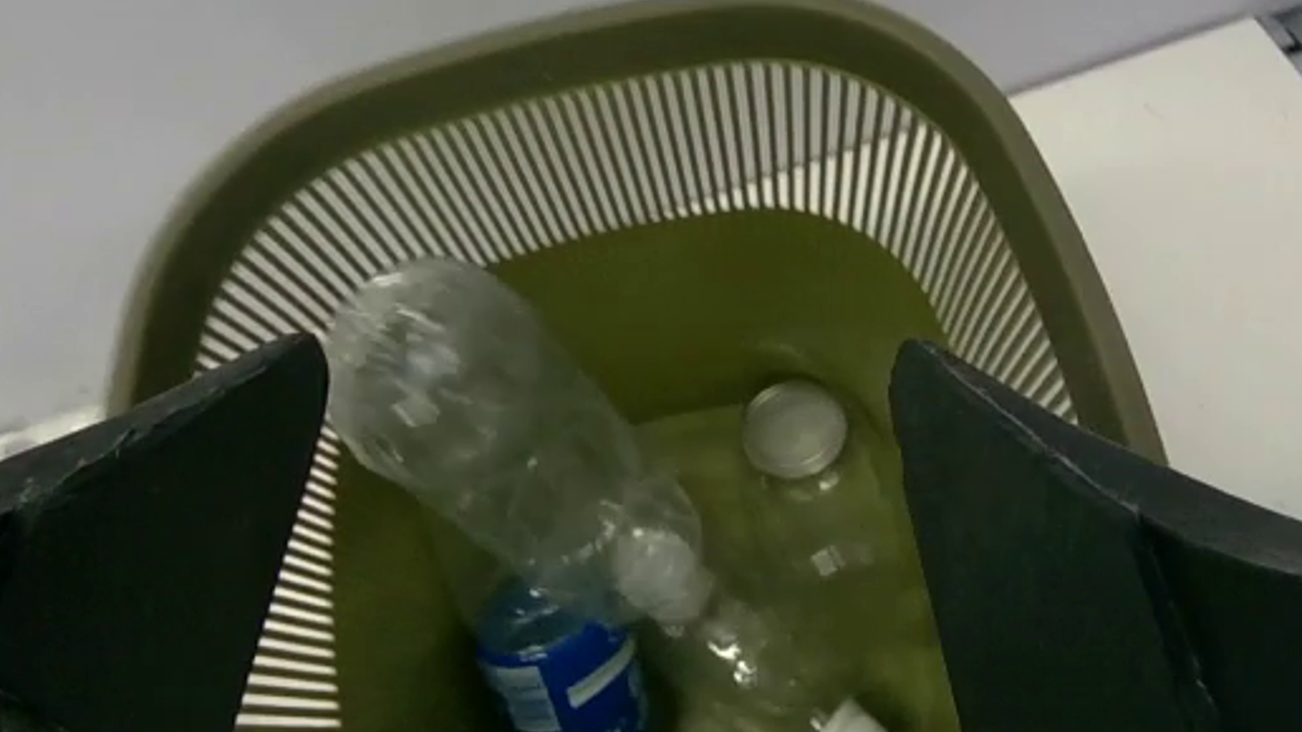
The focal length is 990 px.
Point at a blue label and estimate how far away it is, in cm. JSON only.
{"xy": [571, 695], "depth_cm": 39.2}
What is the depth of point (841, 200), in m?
0.346
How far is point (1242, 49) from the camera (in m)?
0.597
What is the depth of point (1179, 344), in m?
0.521
